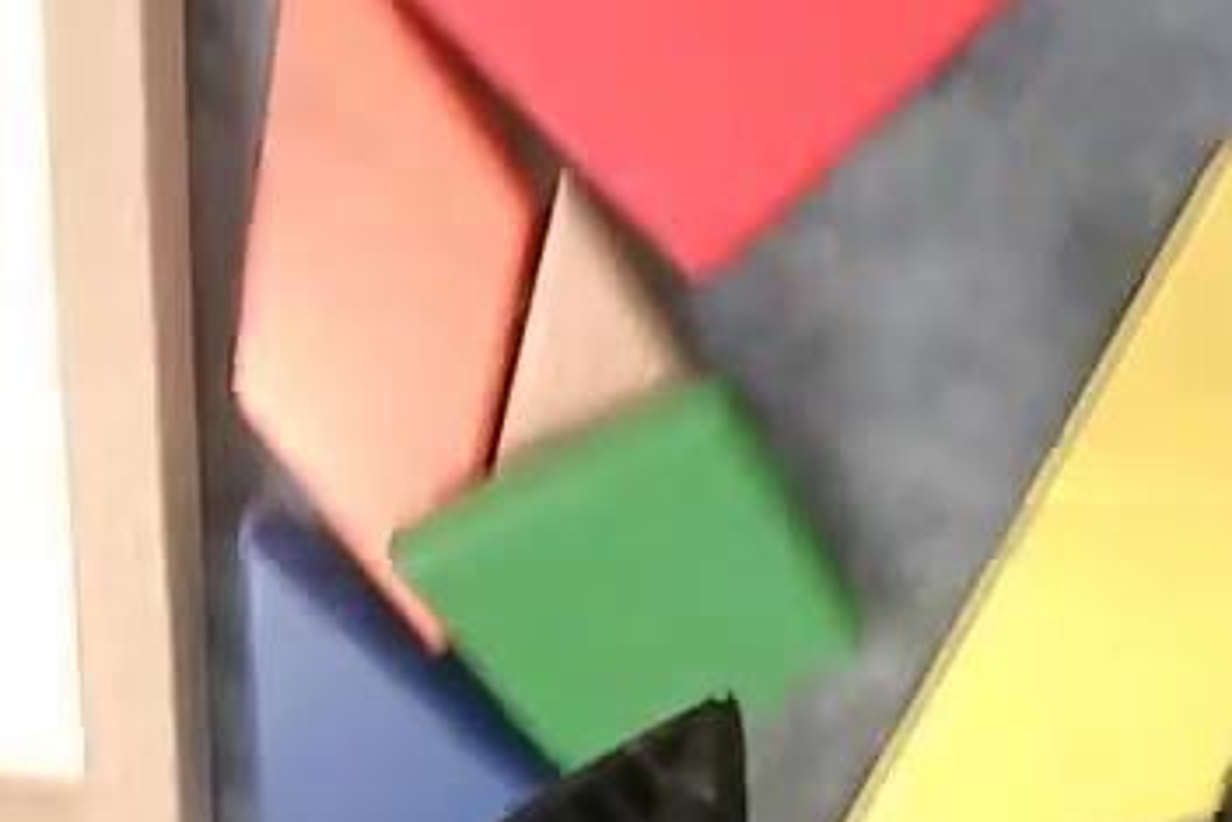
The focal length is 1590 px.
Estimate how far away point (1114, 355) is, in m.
0.162
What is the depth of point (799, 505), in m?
0.170
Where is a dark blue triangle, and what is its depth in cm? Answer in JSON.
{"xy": [393, 757], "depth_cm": 17.0}
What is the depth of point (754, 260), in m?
0.162
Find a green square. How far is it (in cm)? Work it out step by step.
Position in the image: (624, 575)
Endpoints: (480, 678), (790, 501)
Apparent span = sqrt((790 - 480)^2 + (678 - 501)^2) = 357 px
Physical span ≈ 3.7 cm
Distance = focal length * physical span / apparent span = 1590 * 3.7 / 357 = 16.5 cm
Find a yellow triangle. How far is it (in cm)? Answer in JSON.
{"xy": [1177, 592], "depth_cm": 16.8}
